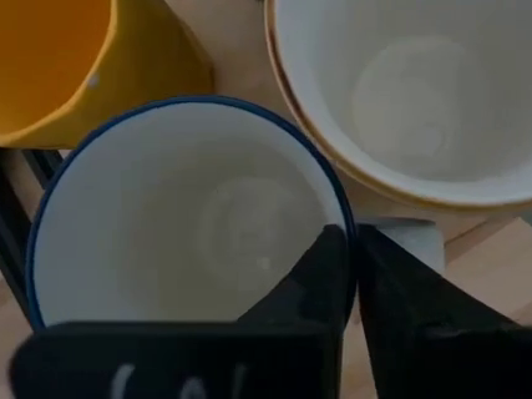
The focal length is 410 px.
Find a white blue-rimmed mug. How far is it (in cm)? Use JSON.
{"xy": [193, 198], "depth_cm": 14.5}
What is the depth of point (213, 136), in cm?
12.7
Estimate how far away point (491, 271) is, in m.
0.24
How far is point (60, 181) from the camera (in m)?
0.11
